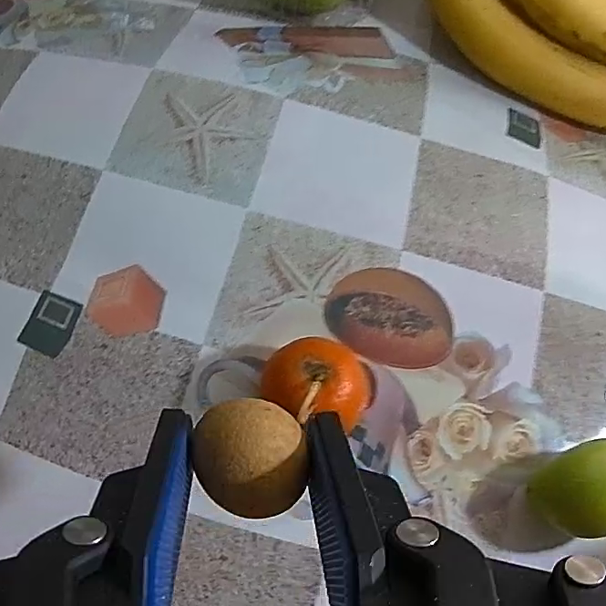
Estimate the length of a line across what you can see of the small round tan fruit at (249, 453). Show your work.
Actual size ≈ 2.4 cm
Edge pixels: (249, 398), (249, 518)
Size in pixels = 518 - 398 = 120 px
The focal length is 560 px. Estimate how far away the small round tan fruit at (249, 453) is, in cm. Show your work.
Depth = focal length * actual size / size in pixels = 560 * 2.4 / 120 = 11.2 cm
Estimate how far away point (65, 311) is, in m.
0.22
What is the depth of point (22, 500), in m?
0.19
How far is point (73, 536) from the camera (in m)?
0.07
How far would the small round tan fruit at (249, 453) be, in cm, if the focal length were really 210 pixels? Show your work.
Depth = focal length * actual size / size in pixels = 210 * 2.4 / 120 = 4.2 cm
